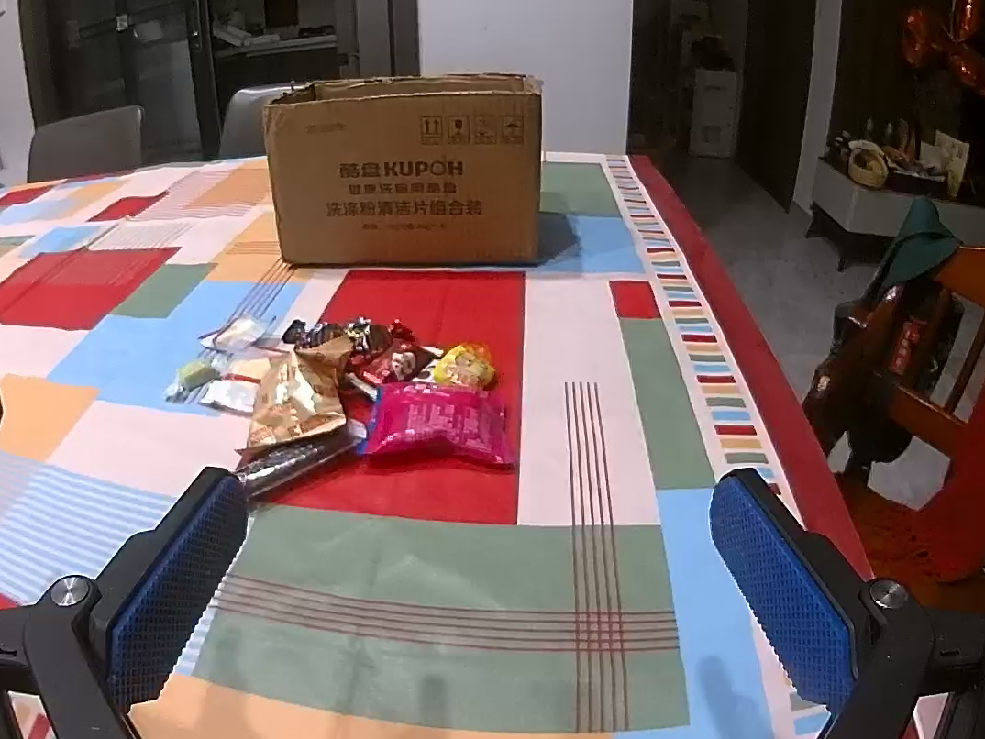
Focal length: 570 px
Q1. Which is less likely to get stuck when fed through a small hole, the cardboard box near (391,169) or the pink packet near (426,417)?
1) the cardboard box 2) the pink packet
A1. 2)

Q2. To fill a windowsill from end to end, which would you need a smaller number of, the cardboard box near (391,169) or the pink packet near (426,417)?
1) the cardboard box 2) the pink packet
A2. 1)

